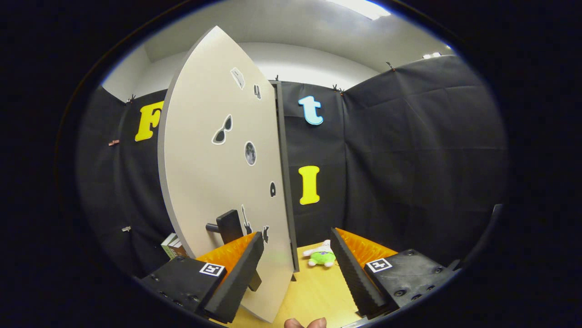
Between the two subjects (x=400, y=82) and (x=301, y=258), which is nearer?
(x=400, y=82)

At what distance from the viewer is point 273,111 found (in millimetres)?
386

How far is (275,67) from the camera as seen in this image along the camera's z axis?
977 millimetres

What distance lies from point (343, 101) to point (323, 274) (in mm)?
1497

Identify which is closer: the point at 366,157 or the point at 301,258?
the point at 301,258

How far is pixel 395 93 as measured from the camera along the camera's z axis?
0.601 metres

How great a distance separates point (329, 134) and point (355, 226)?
1.007 m

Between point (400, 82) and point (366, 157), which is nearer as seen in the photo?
point (400, 82)

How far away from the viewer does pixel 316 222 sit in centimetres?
121.5

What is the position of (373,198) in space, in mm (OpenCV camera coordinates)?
(601, 251, 1018)

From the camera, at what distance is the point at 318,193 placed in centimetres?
119.0

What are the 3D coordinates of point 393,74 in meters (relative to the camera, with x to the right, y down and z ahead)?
(0.570, -0.631, 0.541)

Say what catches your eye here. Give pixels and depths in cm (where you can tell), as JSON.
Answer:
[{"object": "cabinet door", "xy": [213, 173]}, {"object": "bench", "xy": [313, 291]}, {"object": "plush toy", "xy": [322, 256], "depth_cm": 65.6}]

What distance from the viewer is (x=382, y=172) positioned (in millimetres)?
888

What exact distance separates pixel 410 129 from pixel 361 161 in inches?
21.59

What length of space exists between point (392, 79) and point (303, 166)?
0.937 meters

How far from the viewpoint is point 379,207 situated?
939 millimetres

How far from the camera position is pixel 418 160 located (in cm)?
58.1
